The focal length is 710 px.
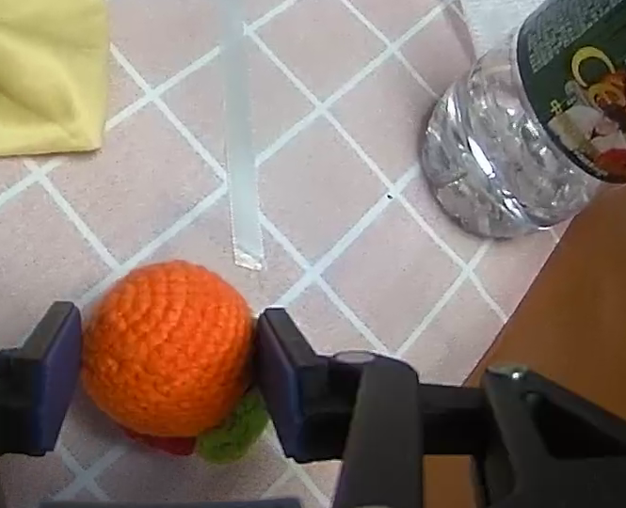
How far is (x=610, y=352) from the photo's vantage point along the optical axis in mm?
166

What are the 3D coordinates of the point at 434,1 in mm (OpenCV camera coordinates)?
(55, -105, 285)

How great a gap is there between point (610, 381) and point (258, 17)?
0.566 feet

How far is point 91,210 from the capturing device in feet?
0.66

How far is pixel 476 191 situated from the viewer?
23.4cm

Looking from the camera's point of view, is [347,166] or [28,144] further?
[347,166]

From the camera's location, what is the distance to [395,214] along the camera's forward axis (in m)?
0.24

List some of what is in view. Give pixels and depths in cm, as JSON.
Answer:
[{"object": "yellow cloth", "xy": [33, 50], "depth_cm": 18.9}, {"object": "orange crochet ball", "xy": [167, 346], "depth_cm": 14.9}]

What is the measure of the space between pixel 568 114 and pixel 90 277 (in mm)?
143

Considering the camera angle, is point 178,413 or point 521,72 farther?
point 521,72

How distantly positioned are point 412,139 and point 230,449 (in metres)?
0.14

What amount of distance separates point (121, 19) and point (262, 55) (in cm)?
5.1

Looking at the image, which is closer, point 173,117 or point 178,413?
point 178,413

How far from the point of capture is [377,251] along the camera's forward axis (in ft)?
0.77

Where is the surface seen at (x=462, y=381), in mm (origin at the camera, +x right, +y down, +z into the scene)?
(51, 44, 234)

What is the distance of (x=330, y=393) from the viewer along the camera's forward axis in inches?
4.80

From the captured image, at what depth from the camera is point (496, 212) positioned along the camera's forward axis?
0.24 m

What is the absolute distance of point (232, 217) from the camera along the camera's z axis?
0.22 meters
